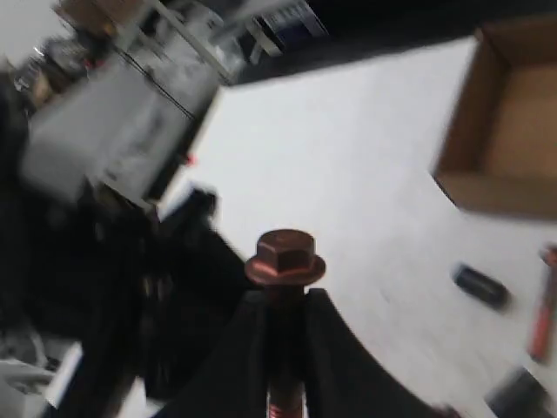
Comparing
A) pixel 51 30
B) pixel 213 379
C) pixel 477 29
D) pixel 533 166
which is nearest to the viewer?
pixel 213 379

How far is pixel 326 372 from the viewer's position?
7.8cm

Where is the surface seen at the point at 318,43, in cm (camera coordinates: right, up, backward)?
(5.8, 23.7, -69.3)

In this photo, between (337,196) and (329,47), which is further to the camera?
(329,47)

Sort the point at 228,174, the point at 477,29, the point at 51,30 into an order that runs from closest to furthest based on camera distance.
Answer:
the point at 477,29
the point at 228,174
the point at 51,30

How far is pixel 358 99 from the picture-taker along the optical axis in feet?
1.780

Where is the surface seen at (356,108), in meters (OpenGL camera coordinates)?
(0.093, 0.103, -0.536)

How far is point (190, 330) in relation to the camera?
0.231 m

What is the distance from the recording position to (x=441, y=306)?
0.343 meters

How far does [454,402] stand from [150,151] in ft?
7.086

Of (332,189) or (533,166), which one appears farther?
(332,189)

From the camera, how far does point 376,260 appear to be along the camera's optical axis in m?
0.404

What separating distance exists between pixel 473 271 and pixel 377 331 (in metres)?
0.095

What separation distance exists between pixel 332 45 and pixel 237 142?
0.695 feet

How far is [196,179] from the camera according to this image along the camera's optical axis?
71.8 cm

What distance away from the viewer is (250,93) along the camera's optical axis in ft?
2.482

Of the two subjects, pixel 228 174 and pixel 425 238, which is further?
pixel 228 174

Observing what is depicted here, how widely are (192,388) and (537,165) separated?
0.356 metres

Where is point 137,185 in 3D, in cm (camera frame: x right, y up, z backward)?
(-74.6, 2.9, -221.5)

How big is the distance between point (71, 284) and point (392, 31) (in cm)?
49.9

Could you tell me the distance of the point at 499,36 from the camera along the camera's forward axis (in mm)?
394

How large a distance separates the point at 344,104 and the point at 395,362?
1.076 ft

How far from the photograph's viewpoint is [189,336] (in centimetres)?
22.9
